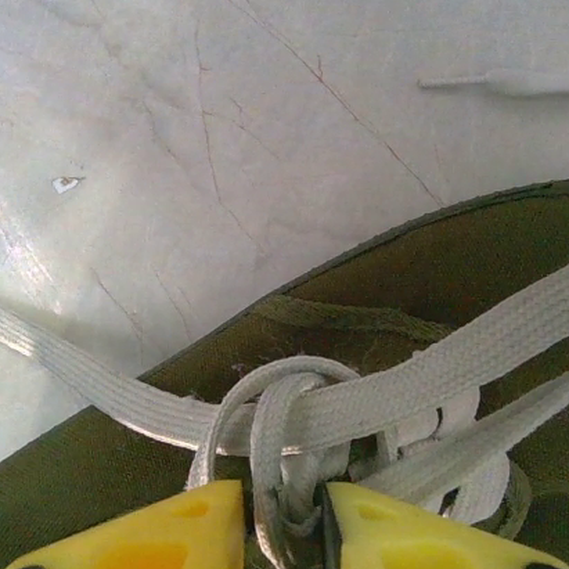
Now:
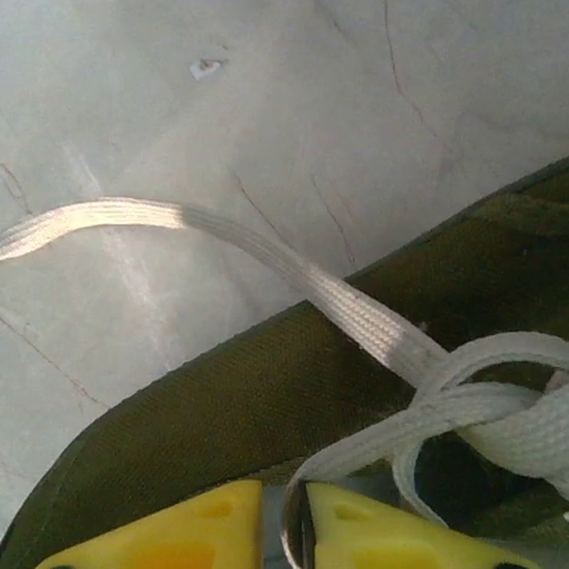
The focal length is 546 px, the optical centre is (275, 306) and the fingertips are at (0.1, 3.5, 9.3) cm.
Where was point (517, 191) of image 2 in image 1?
[282, 293]
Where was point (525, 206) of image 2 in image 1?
[288, 304]
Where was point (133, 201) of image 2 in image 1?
[9, 293]
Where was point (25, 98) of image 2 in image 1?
out of view
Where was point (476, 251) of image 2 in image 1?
[255, 339]
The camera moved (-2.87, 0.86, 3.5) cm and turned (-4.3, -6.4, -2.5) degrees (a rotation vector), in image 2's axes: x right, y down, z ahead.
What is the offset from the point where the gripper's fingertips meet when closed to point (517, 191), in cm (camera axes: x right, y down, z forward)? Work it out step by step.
Same point in image 1: (282, 293)
Lens distortion: small
With the camera's turn undone = (282, 293) rotated by (4.3, 6.4, 2.5) degrees = (345, 253)
Shift in x = 345 - 517 = -172 px
Pixels from centre = 345 - 275 = 70 px
Depth = (focal length * move right - pixels from centre * move ahead) / shift = (546 * (-2.87) - 70 * 3.5) / (-172) = (-1567.02 - 245) / (-172) = -1812.02 / (-172) = 10.5 cm
Right of the camera = (x - centre x) * depth / focal length = (517 - 275) * 10.5 / 546 = 4.7 cm
Down from the camera = (y - centre y) * depth / focal length = (191 - 306) * 10.5 / 546 = -2.2 cm
From the fingertips = (right, down, depth) - fingertips = (4.7, -2.2, 10.5) - (0.1, 3.5, 9.3) = (4.6, -5.7, 1.2) cm
Between the fingers? no
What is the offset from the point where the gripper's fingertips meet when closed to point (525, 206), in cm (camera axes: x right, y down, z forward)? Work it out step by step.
Same point in image 1: (288, 304)
Lens distortion: small
With the camera's turn undone = (288, 304) rotated by (4.3, 6.4, 2.5) degrees = (351, 265)
Shift in x = 351 - 525 = -174 px
Pixels from centre = 351 - 275 = 76 px
Depth = (focal length * move right - pixels from centre * move ahead) / shift = (546 * (-2.87) - 76 * 3.5) / (-174) = (-1567.02 - 266) / (-174) = -1833.02 / (-174) = 10.5 cm
Right of the camera = (x - centre x) * depth / focal length = (525 - 275) * 10.5 / 546 = 4.8 cm
Down from the camera = (y - centre y) * depth / focal length = (206 - 306) * 10.5 / 546 = -1.9 cm
From the fingertips = (right, down, depth) - fingertips = (4.8, -1.9, 10.5) - (0.1, 3.5, 9.3) = (4.7, -5.4, 1.2) cm
Between the fingers? no
